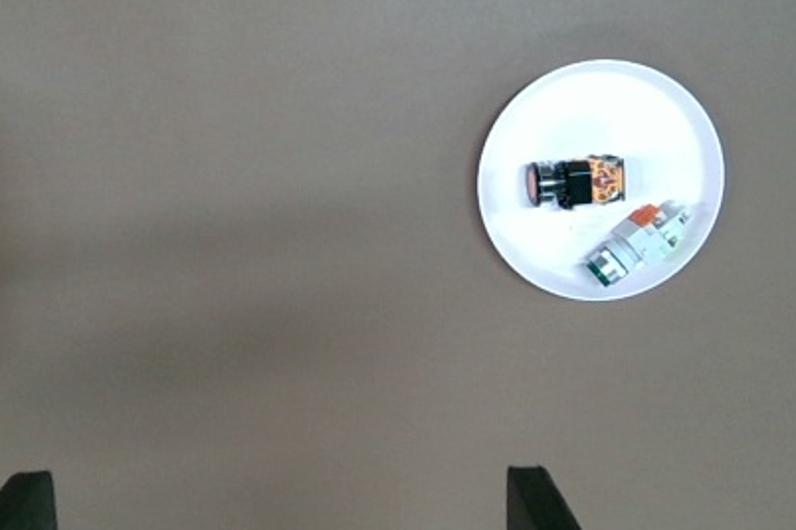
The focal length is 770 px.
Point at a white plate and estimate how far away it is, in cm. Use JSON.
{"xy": [593, 107], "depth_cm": 58.3}
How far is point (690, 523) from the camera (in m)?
0.632
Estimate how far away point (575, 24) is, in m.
0.582
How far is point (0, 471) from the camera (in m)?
0.662
